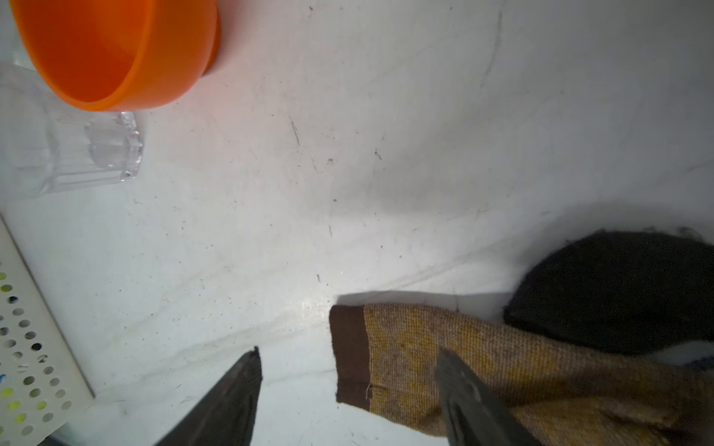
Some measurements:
### Tell me the along-axis distance from the gripper's tips to the orange bowl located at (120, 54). [cm]
11.4 centimeters

### hmm, the orange bowl... left of my hand or right?
Left

